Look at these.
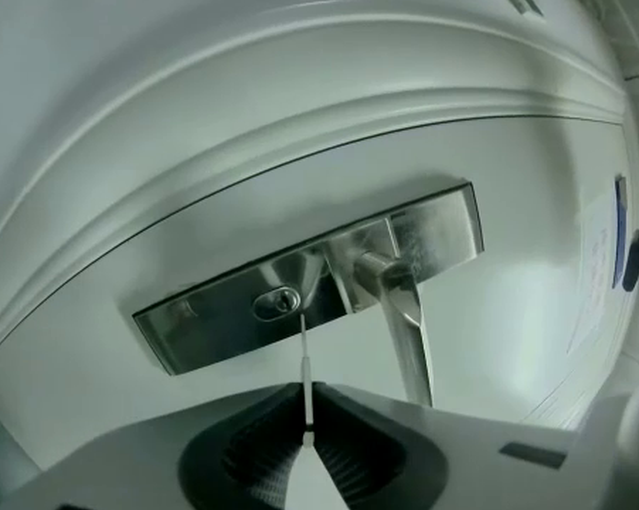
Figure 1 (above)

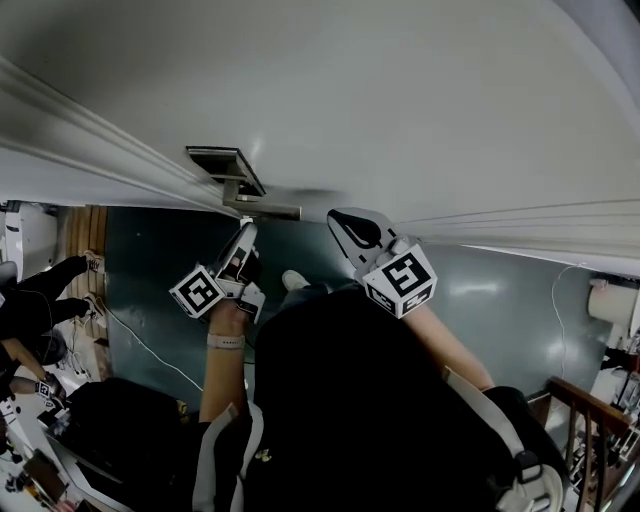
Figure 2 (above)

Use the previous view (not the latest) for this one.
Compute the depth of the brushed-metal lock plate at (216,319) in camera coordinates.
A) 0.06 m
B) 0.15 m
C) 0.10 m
B
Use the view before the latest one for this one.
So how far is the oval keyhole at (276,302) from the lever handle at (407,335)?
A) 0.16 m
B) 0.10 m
B
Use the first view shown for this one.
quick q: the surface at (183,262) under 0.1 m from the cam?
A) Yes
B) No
B
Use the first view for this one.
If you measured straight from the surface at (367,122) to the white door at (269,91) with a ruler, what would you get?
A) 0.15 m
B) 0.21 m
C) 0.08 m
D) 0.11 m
C
